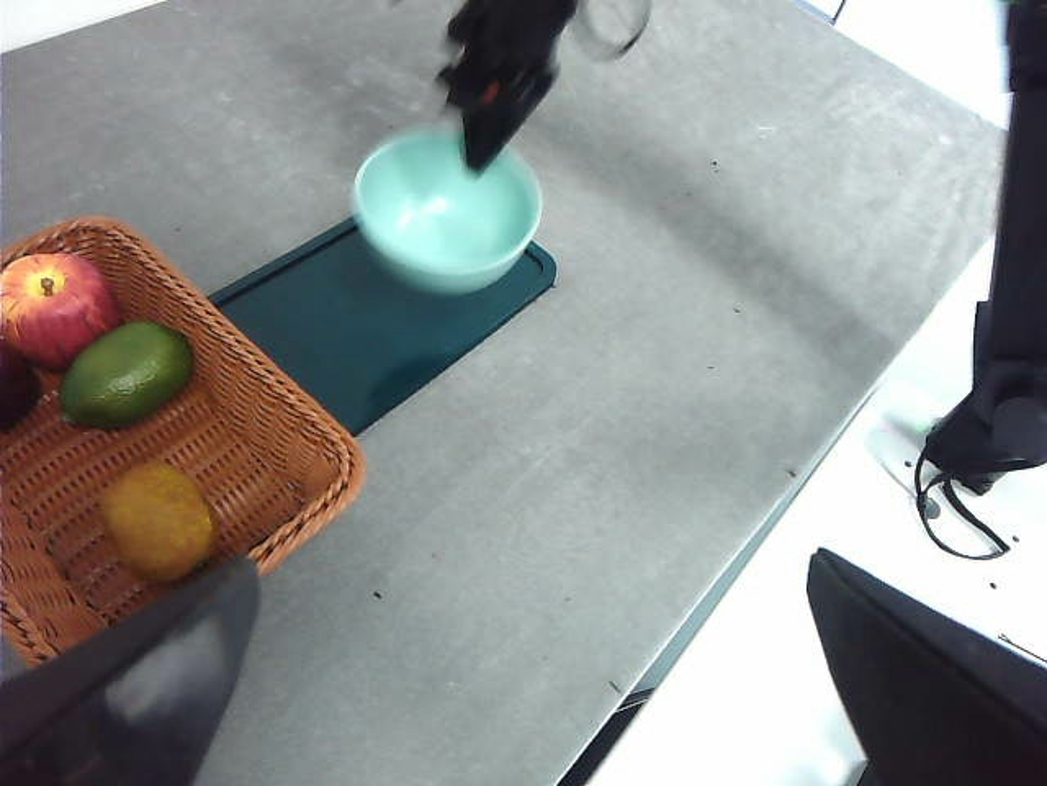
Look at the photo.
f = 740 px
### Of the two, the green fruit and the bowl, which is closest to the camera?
The green fruit

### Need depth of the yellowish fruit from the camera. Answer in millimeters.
416 mm

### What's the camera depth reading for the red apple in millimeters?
457 mm

